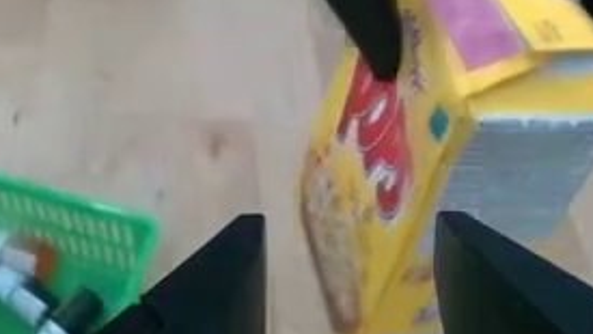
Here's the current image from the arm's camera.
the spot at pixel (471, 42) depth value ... 6 inches
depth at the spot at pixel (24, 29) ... 19 inches
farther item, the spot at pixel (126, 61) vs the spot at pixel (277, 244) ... The spot at pixel (126, 61)
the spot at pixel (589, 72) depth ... 6 inches
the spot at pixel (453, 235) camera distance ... 4 inches
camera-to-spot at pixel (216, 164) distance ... 17 inches
